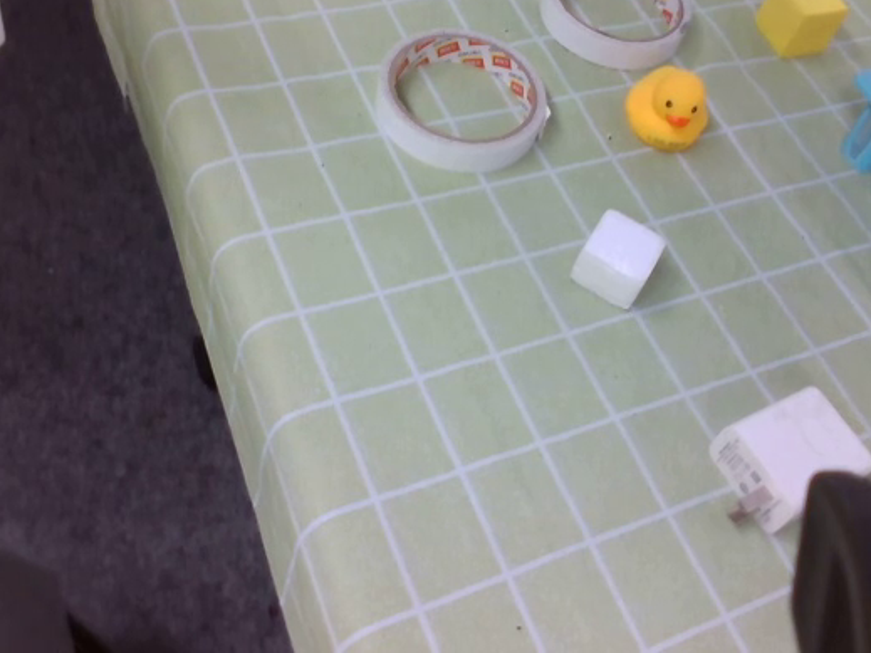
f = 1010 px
The cube @ (621, 250) is roughly 0.03 m across.
The distance of the cube @ (621, 250) from the white charger @ (771, 452) is about 0.12 m.
From where the picture was taken, the white charger @ (771, 452) is about 0.45 m away.
